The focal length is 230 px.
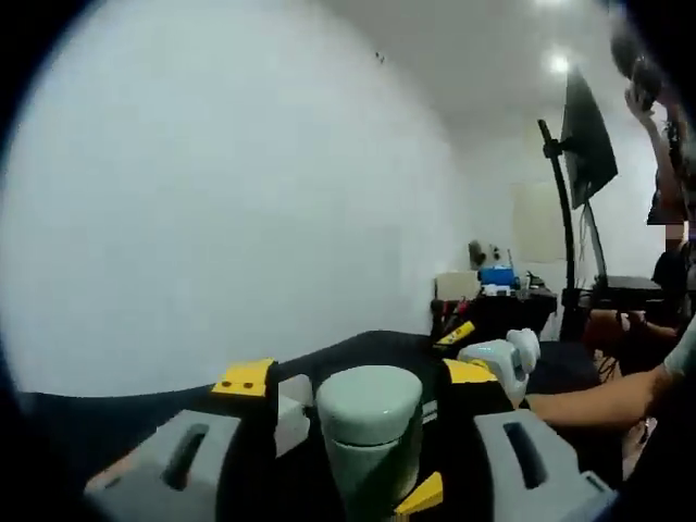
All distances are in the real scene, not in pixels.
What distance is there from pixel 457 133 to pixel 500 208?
34.93 inches

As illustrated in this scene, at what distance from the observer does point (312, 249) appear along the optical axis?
0.612m

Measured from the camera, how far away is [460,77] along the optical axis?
4.356 ft

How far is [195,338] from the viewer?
367mm

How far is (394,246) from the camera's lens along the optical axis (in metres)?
0.918

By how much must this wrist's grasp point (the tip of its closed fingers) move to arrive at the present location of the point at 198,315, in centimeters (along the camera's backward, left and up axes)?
(-25.5, 30.6, -6.0)

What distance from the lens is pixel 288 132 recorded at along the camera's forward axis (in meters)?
0.559

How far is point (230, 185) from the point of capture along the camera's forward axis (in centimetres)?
44.1

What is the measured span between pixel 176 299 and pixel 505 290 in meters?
0.743

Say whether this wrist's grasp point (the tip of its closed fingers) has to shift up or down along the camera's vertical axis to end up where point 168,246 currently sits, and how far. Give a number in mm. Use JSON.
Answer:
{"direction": "up", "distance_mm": 78}

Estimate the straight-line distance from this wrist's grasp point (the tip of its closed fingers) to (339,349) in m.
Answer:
0.520

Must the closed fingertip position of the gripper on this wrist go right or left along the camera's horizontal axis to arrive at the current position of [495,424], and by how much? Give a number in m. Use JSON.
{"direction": "right", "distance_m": 0.045}

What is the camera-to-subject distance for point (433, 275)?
3.971 feet

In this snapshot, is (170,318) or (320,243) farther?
(320,243)

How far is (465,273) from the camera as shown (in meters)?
1.175

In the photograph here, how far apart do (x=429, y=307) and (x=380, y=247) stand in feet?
1.709

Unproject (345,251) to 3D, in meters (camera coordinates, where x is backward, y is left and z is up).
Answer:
(-0.707, 0.023, 0.028)

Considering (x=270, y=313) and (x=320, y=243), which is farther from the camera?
(x=320, y=243)

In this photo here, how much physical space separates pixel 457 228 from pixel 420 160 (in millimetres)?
659

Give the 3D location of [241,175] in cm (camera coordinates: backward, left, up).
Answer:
(-46.2, 25.4, 19.5)

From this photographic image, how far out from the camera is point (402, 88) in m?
1.181

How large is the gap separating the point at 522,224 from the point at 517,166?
0.551 meters

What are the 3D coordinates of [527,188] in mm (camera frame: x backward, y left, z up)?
(-1600, -1609, 663)

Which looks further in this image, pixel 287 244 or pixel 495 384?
pixel 287 244

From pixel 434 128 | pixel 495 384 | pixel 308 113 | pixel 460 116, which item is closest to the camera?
pixel 495 384

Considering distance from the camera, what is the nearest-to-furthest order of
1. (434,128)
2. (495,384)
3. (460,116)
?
1. (495,384)
2. (434,128)
3. (460,116)

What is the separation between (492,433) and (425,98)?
6.871 feet
